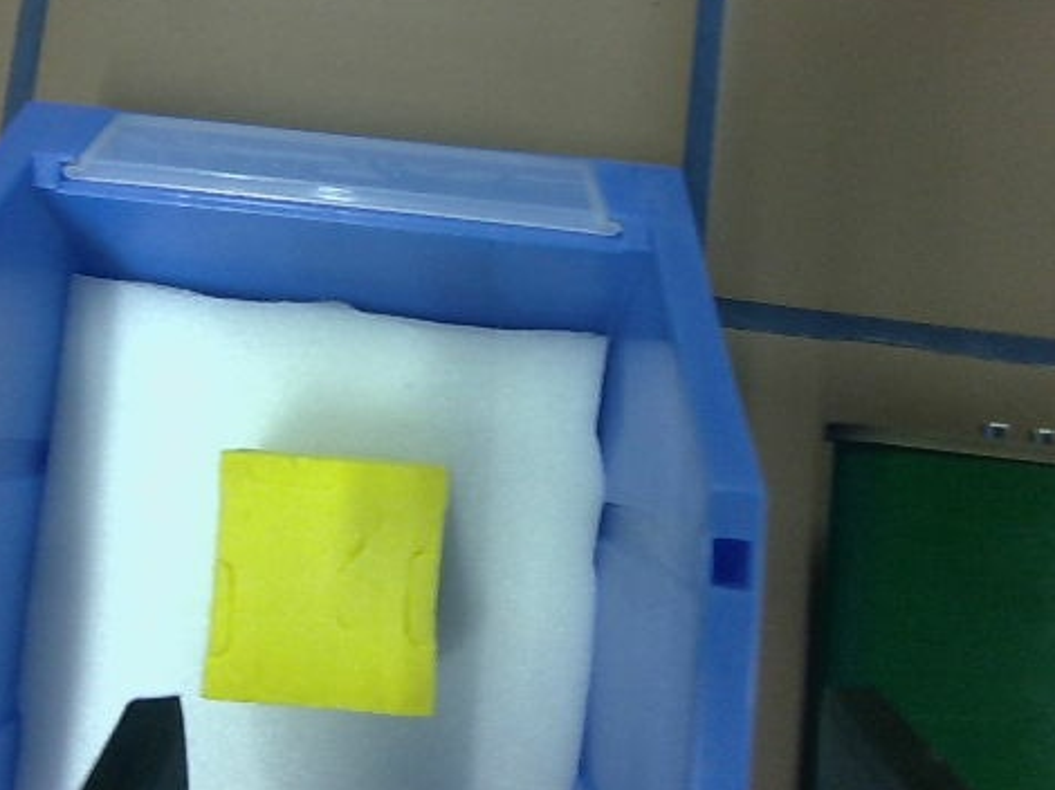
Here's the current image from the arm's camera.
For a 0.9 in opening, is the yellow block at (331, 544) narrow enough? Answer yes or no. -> No.
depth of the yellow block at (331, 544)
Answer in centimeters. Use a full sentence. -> Looking through the camera, the yellow block at (331, 544) is about 26.7 cm away.
